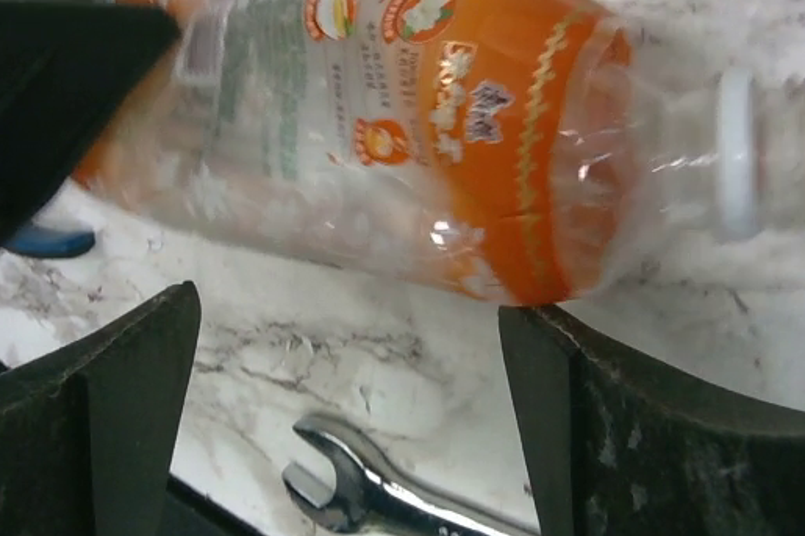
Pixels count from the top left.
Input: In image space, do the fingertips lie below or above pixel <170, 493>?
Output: above
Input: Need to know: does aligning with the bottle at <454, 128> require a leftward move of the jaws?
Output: no
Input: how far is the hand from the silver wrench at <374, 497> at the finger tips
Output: 0.096 meters
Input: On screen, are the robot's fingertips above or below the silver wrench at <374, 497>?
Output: above
